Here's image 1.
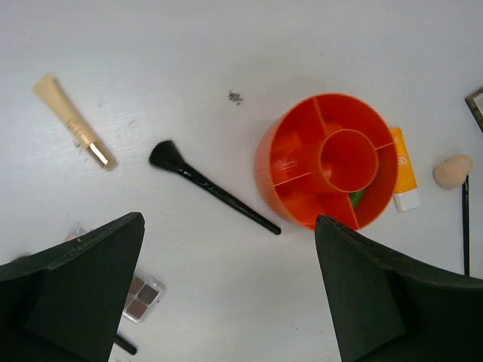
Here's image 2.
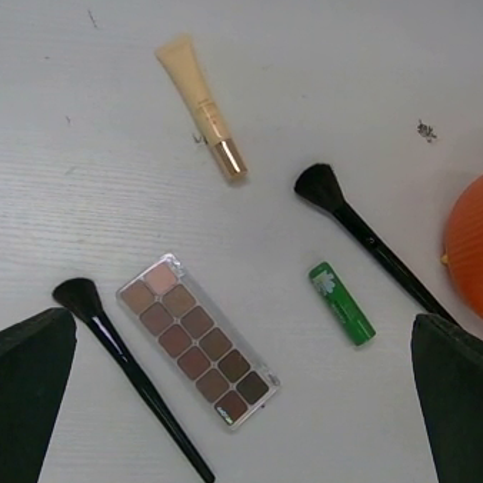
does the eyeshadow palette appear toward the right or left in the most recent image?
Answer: Left.
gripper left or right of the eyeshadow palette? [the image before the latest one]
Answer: Right.
